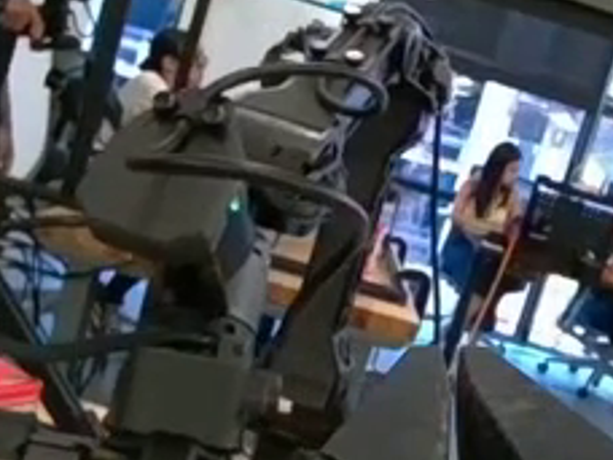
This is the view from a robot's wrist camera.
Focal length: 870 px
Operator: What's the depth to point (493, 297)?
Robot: It's 4.564 metres away.
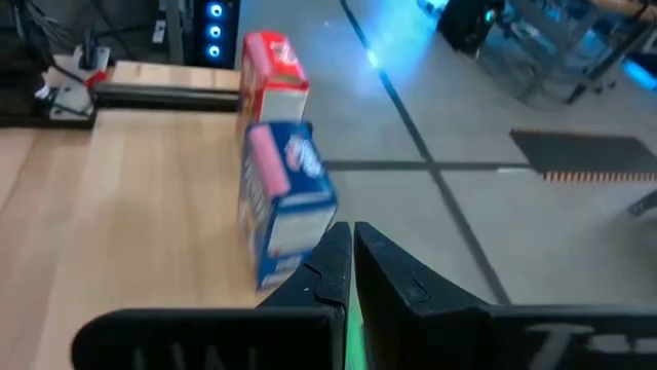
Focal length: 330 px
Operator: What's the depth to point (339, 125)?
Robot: It's 2.044 metres away.
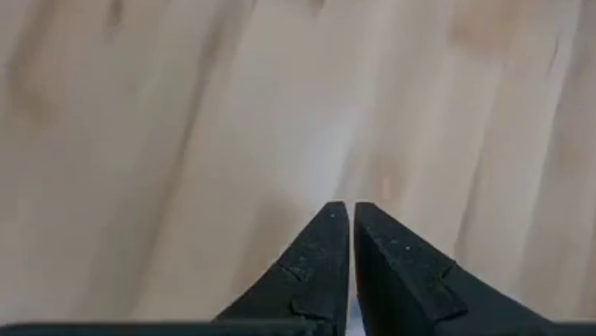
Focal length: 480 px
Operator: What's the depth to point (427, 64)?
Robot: It's 0.325 metres away.
